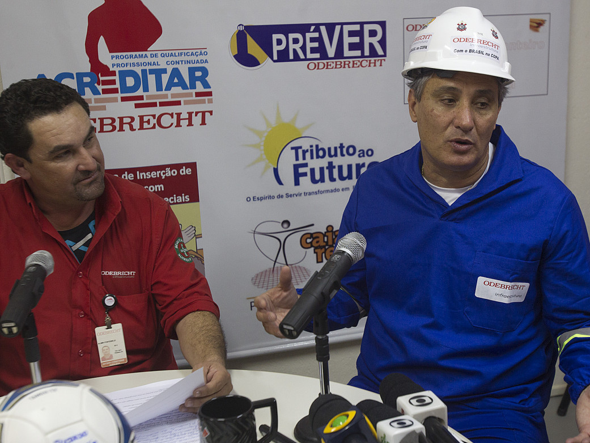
Q: Check: the id badge on lanyard at (110, 337) nearer than 0.8 metres to camera?
A: Nope.
Q: Out of the microphone stand at (324, 379) and the point at (391, 294), which one is the farther away? Answer in a sentence.
A: The point at (391, 294) is further away.
Q: The microphone on desk stand at (317, 311) is it farther from camera than the white hard hat at (459, 45)?
A: Nope.
Q: Camera distance of the white table at (255, 390)? Answer in a sentence.
A: The depth is 1.59 metres.
Q: Kindly provide the distance between the id badge on lanyard at (110, 337) and the white hard hat at (459, 45). Tell me briefly.
A: Estimated: 1.00 metres.
Q: checking depth order, the point at (268, 156) or the point at (485, 389) nearer the camera? Answer in a sentence.
A: It looks like the point at (485, 389) is nearer.
Q: Give me the range from the camera to the point at (446, 76). Answer in a sentence.
A: It's roughly 1.73 metres from the lens.
